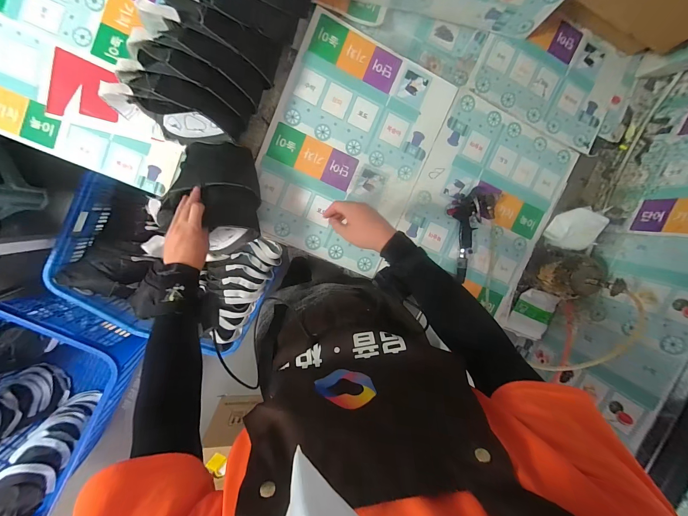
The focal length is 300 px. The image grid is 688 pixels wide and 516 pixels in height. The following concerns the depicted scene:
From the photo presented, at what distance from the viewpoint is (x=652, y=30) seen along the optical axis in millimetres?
697

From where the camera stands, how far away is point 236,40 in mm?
604

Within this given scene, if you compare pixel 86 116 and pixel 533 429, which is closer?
pixel 533 429

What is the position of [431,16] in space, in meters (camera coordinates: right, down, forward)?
(0.213, -0.586, 0.718)

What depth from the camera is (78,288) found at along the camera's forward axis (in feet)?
3.699

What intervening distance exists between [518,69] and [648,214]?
0.507 metres

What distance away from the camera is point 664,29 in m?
0.690

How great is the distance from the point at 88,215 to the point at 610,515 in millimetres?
1480

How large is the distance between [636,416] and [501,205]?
568mm

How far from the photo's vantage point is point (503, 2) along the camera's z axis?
2.173 feet

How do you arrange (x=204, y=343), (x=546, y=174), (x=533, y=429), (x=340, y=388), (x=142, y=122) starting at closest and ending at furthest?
(x=533, y=429) < (x=340, y=388) < (x=142, y=122) < (x=546, y=174) < (x=204, y=343)

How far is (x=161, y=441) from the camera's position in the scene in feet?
1.354

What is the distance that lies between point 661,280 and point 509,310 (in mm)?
331

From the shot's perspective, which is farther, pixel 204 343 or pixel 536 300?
pixel 204 343

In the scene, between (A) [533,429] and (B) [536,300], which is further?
(B) [536,300]

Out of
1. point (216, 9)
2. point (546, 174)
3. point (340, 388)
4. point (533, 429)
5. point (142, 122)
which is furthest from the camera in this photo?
point (546, 174)

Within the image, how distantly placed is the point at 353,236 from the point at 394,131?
366mm

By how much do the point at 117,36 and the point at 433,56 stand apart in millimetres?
734

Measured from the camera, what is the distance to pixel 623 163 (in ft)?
2.769

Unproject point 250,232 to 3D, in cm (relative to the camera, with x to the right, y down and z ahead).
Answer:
(-22.6, -6.3, 71.8)

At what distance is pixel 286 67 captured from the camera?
0.692m

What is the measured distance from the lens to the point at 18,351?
1179 millimetres

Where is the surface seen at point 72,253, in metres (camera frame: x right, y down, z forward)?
(-1.021, -0.017, 1.114)
